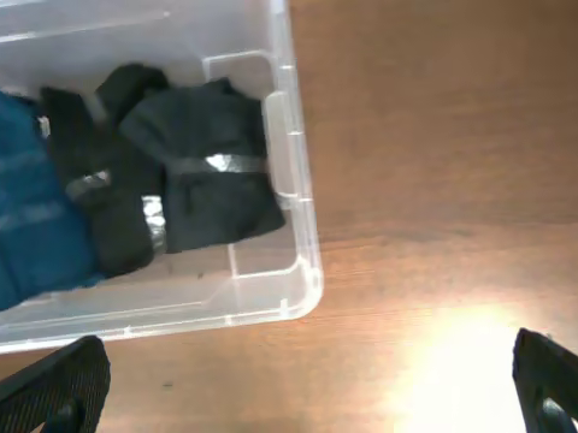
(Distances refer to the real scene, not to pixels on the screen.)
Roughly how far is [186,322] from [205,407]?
19.1cm

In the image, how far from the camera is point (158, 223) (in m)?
0.376

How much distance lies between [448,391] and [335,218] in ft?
0.753

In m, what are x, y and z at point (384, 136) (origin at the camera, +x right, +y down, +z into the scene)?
(0.105, -0.088, 0.427)

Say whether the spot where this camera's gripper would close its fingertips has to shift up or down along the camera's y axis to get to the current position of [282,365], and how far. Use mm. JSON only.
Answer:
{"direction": "down", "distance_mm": 131}

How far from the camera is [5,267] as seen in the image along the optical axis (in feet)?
1.155

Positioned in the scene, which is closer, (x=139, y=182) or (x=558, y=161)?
(x=139, y=182)

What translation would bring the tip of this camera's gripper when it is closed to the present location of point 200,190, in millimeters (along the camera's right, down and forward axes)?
(-83, -58, 268)

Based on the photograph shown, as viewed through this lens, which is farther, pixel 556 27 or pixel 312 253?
pixel 556 27

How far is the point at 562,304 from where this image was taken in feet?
1.383

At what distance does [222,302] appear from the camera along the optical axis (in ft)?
1.188

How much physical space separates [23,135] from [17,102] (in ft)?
0.106

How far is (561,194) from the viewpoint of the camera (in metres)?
0.420

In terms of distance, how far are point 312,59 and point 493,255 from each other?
0.293 metres

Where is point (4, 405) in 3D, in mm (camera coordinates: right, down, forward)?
(-47, 31, 65)

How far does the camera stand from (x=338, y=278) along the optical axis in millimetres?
431

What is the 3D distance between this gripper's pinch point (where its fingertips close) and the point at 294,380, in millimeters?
371

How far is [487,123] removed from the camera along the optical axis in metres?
0.422

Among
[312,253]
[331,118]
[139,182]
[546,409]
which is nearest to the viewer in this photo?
[546,409]

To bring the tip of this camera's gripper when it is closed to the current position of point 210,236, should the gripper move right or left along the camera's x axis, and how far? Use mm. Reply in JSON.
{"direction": "left", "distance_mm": 75}

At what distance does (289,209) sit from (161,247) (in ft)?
0.452

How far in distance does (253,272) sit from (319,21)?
287 millimetres

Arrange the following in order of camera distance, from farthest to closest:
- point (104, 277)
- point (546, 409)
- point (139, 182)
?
point (104, 277)
point (139, 182)
point (546, 409)

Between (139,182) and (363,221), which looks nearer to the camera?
(139,182)

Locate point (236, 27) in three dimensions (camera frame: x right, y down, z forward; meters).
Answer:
(-0.051, -0.185, 0.379)

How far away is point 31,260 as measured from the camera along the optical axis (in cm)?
35.9

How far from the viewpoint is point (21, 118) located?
0.373 meters
